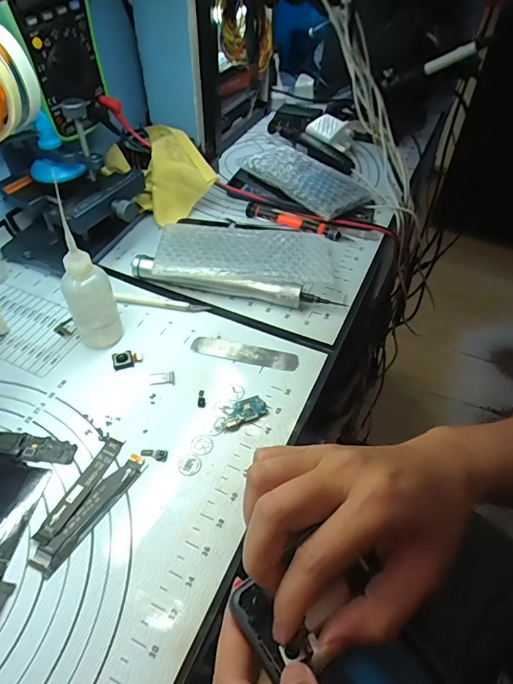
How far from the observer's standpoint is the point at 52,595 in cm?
27.0

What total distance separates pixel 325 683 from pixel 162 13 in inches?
24.18

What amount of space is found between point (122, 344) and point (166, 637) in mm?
231

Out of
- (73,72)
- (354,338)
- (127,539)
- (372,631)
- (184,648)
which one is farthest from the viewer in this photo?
(354,338)

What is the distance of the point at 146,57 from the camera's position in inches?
21.18

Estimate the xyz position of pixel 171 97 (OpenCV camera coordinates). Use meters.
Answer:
(-0.108, -0.308, 0.561)

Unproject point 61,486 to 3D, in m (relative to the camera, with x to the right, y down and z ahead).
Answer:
(-0.137, 0.102, 0.313)

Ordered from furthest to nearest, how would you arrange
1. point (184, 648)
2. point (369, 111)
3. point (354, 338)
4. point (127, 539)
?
1. point (354, 338)
2. point (369, 111)
3. point (127, 539)
4. point (184, 648)

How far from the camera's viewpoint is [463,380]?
1.293 m

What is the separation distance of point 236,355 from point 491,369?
46.43 inches

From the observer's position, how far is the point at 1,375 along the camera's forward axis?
37.3 centimetres

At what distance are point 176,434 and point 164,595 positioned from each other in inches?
4.34

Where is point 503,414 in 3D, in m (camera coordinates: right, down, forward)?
(0.674, 0.197, 1.214)

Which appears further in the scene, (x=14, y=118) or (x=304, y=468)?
(x=14, y=118)

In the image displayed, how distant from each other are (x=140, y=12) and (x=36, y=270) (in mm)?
317

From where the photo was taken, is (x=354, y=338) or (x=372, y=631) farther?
(x=354, y=338)

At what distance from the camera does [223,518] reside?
0.301 metres

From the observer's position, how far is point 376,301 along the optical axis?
0.664 m

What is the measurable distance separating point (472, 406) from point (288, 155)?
0.934 m

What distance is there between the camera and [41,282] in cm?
45.0

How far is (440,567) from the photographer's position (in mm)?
219

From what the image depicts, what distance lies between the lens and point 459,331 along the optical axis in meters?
1.497
